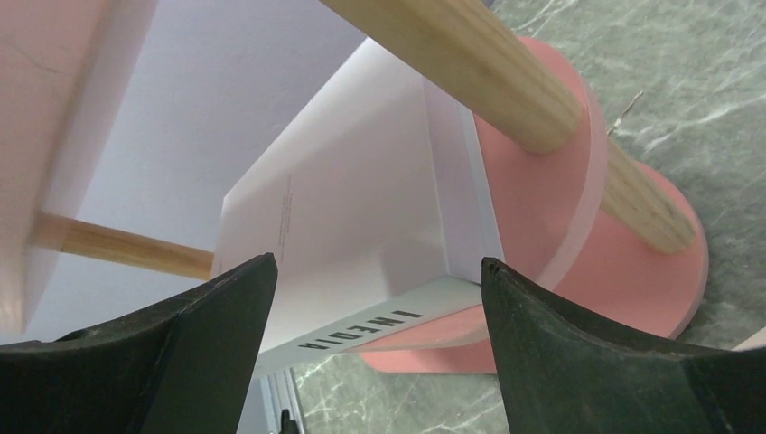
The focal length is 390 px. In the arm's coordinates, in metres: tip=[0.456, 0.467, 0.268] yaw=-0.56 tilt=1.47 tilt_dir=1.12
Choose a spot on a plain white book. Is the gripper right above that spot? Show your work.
Plain white book: pixel (359, 199)
Where the gripper would land: (410, 276)
Error right in the picture ≈ -0.030 m
Error up in the picture ≈ 0.051 m
Picture right, in the arm's axes = (cos(yaw), sin(yaw)) = (cos(-0.56), sin(-0.56)) = (0.847, -0.531)
Picture up, in the arm's axes = (-sin(yaw), cos(yaw)) = (0.531, 0.847)
Move = error right × picture right + error up × picture up = -0.030 × (0.847, -0.531) + 0.051 × (0.531, 0.847) = (0.002, 0.059) m
Target = tip + move = (0.456, 0.467) + (0.002, 0.059) = (0.458, 0.526) m
Distance to move = √(0.002² + 0.059²) = 0.059 m
Lined up (within 0.02 m)? 0.059 ≥ 0.02, so no
